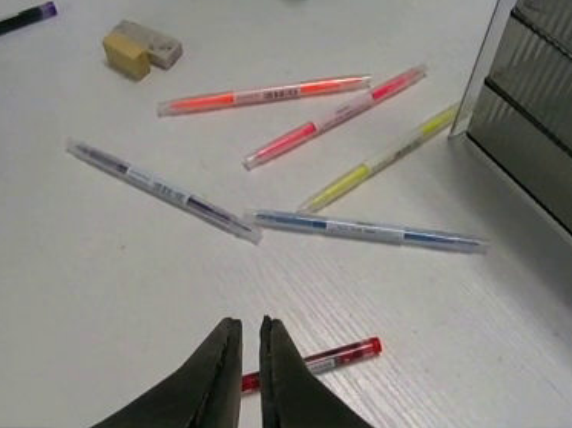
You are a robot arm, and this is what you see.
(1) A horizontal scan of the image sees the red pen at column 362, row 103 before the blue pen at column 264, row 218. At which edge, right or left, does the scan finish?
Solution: Left.
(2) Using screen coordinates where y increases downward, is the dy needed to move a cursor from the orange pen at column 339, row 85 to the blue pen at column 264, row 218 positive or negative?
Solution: Positive.
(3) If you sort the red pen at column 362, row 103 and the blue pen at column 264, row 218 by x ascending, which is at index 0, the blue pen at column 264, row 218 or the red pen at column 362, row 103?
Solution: The blue pen.
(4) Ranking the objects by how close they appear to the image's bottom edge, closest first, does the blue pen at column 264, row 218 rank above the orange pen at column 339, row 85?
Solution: Yes.
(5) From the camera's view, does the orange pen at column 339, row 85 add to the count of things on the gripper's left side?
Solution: No.
